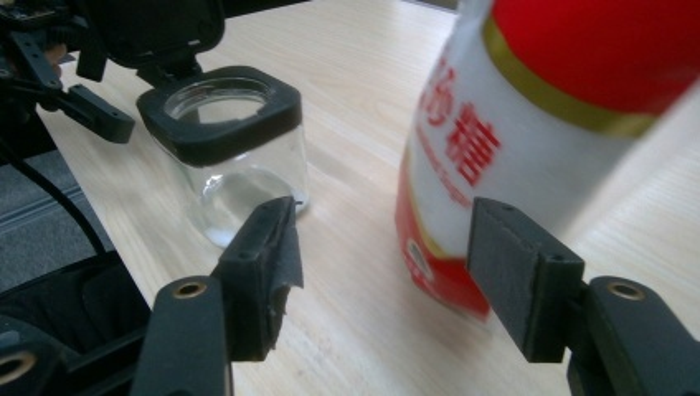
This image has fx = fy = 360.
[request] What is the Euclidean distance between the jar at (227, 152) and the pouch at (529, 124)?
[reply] The actual distance between the jar at (227, 152) and the pouch at (529, 124) is close to 5.1 inches.
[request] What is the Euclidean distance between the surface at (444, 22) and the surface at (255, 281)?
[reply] The actual distance between the surface at (444, 22) and the surface at (255, 281) is close to 23.7 inches.
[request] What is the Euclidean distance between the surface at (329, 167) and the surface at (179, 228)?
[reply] The actual distance between the surface at (329, 167) and the surface at (179, 228) is close to 4.7 inches.
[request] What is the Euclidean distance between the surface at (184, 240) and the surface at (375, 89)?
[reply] The actual distance between the surface at (184, 240) and the surface at (375, 89) is close to 9.9 inches.
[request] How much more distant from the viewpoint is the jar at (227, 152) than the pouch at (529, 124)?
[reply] Depth-wise, the jar at (227, 152) exceeds the pouch at (529, 124) by 2.6 inches.
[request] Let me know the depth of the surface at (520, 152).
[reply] The camera sees the surface at (520, 152) at a depth of 4.3 inches.
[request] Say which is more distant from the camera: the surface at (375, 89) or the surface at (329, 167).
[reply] Seen from the camera, of the surface at (375, 89) and the surface at (329, 167) the further one is the surface at (375, 89).
